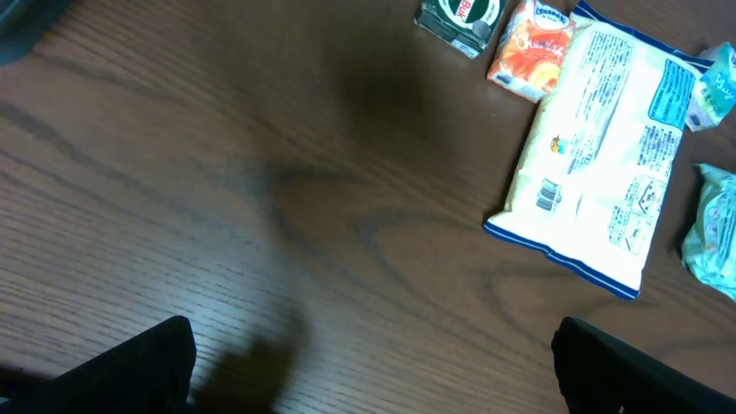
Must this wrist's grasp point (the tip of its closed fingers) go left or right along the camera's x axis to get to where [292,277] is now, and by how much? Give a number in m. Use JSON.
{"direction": "left", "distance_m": 0.055}

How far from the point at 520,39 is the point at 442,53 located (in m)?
0.063

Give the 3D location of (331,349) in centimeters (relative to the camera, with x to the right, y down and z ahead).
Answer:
(-2.8, 10.5, 27.6)

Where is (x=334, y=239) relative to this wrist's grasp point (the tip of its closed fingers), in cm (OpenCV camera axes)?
(-2.6, -1.0, 18.6)

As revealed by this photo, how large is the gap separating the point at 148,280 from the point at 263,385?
0.353 feet

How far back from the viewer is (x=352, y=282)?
0.283m

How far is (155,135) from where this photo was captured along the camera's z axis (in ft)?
0.838

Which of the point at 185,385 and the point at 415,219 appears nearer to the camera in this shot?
the point at 185,385

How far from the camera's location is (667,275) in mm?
362

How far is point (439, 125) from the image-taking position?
31.0 cm

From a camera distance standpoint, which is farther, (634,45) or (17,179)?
(634,45)

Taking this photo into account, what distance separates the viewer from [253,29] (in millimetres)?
276

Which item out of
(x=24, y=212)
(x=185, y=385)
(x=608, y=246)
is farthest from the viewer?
(x=608, y=246)

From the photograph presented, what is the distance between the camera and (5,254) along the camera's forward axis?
9.05 inches

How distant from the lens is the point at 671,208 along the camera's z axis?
36.9 cm

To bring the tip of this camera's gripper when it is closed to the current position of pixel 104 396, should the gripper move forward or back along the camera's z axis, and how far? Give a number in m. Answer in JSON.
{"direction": "back", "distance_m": 0.027}

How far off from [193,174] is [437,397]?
0.822ft

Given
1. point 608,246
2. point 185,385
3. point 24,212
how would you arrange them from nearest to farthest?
point 185,385
point 24,212
point 608,246

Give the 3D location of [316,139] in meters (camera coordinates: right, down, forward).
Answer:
(-0.040, -0.052, 0.283)

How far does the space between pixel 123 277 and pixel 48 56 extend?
0.501ft

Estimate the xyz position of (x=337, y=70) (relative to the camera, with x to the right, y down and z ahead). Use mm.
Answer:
(-25, -107, 290)

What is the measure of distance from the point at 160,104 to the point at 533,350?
351 millimetres

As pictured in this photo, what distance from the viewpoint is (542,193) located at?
0.295 m

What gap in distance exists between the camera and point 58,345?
23.4 centimetres

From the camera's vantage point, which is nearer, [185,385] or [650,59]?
[185,385]

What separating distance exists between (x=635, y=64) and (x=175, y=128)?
364 millimetres

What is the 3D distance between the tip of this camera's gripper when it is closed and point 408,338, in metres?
0.211
